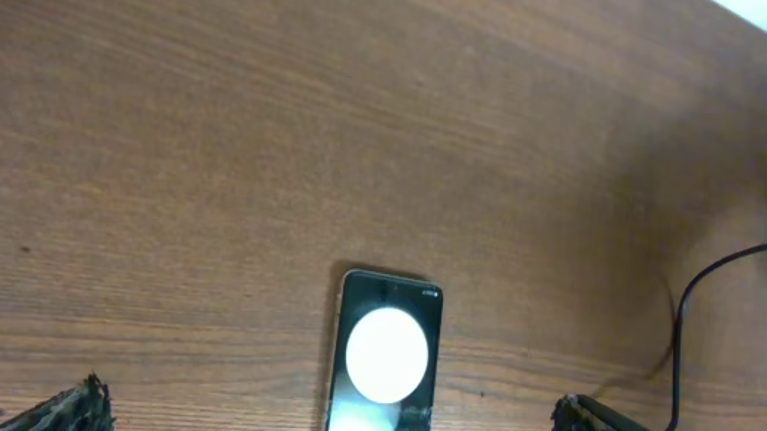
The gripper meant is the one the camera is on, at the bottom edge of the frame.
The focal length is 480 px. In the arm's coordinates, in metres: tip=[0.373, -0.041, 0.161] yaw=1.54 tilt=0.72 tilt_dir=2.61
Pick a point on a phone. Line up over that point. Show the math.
Phone: pixel (380, 396)
Going straight down, the gripper lands at: (212, 359)
Error right in the image ≈ 0.097 m
Error up in the image ≈ -0.023 m
Image right, in the arm's axes = (cos(yaw), sin(yaw)) = (cos(1.54), sin(1.54)) = (0.031, 1.000)
Image up, in the arm's axes = (-sin(yaw), cos(yaw)) = (-1.000, 0.031)
Move = error right × image right + error up × image up = 0.097 × (0.031, 1.000) + (-0.023) × (-1.000, 0.031) = (0.026, 0.096) m
Goal = tip + move = (0.373, -0.041) + (0.026, 0.096) = (0.399, 0.055) m
Length of the move = √(0.026² + 0.096²) = 0.099 m
Already lined up (within 0.02 m)? 0.099 ≥ 0.02, so no
